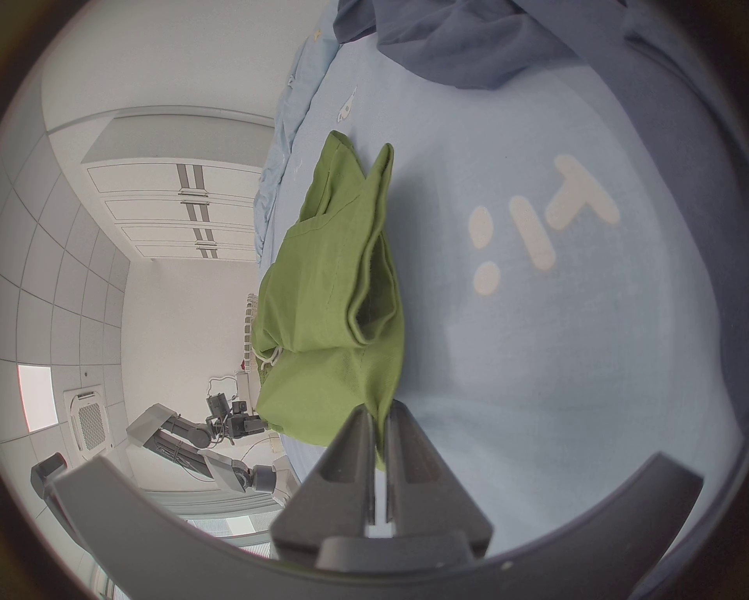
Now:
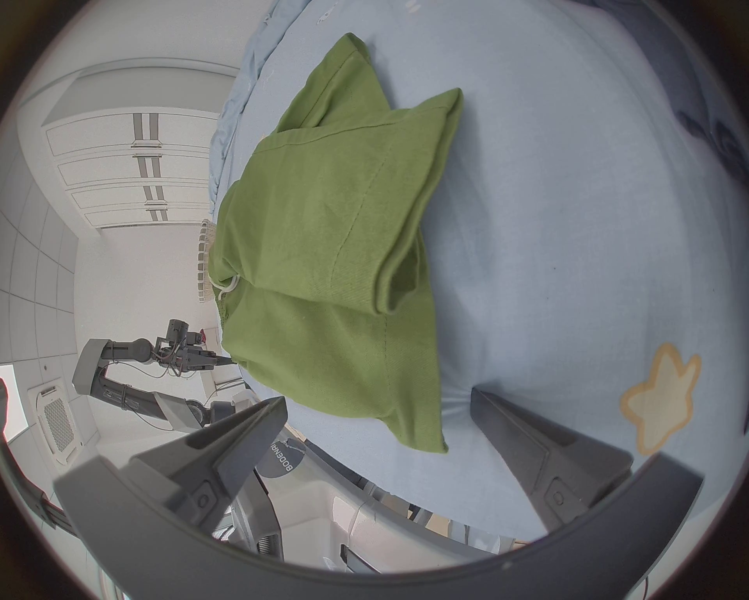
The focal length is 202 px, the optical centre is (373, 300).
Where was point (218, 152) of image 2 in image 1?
[261, 214]
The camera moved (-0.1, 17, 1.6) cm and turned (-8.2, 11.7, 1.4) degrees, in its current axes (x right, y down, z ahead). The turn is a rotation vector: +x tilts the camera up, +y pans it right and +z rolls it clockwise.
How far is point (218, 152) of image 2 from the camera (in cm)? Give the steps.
Match in image 1: (261, 214)
Lens distortion: too large to triangulate
Depth by eye ≈ 64.5 cm
